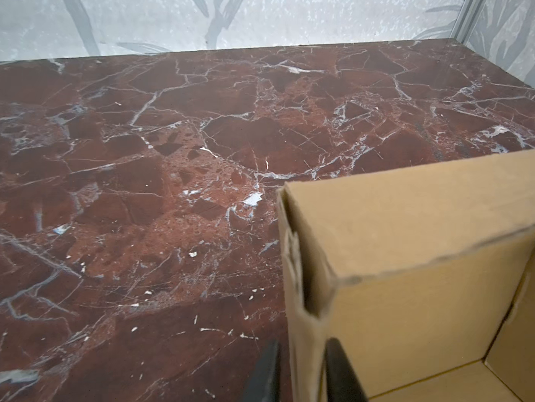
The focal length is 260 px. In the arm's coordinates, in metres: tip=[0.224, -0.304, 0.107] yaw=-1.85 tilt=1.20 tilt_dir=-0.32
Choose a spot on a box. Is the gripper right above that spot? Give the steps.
Box: pixel (496, 344)
Spot straight below the gripper: (301, 356)
Error right in the picture ≈ 0.140 m
Error up in the picture ≈ 0.024 m
Picture right, in the arm's axes = (cos(yaw), sin(yaw)) = (cos(-1.85), sin(-1.85)) = (-0.276, -0.961)
Picture up, in the arm's axes = (-sin(yaw), cos(yaw)) = (0.961, -0.276)
Move = error right × picture right + error up × picture up = 0.140 × (-0.276, -0.961) + 0.024 × (0.961, -0.276) = (-0.016, -0.141) m
Goal = tip + move = (0.224, -0.304) + (-0.016, -0.141) = (0.208, -0.445) m
Distance to move = √((-0.016)² + (-0.141)²) = 0.142 m
Lined up (within 0.02 m)? 0.142 ≥ 0.02, so no
